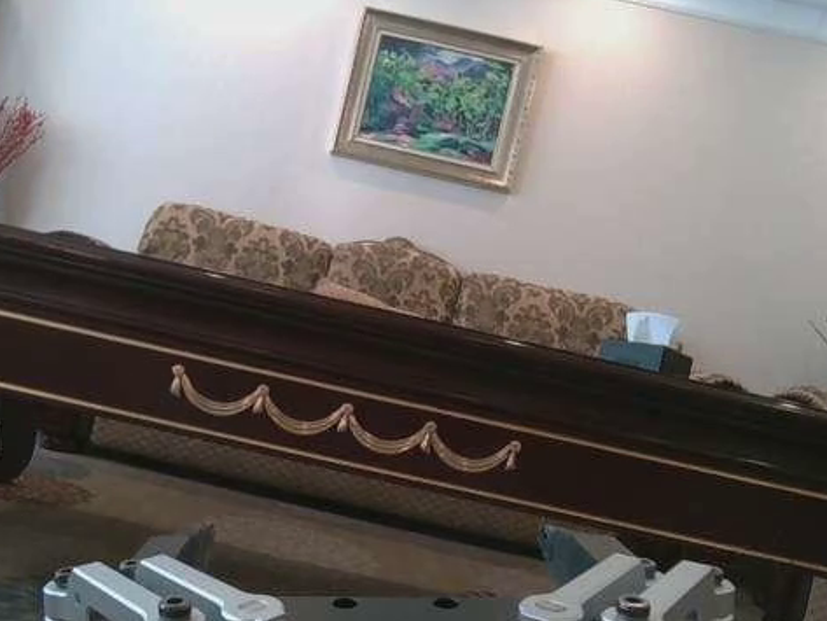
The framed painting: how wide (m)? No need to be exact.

0.8 metres

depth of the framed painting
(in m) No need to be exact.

3.0 metres

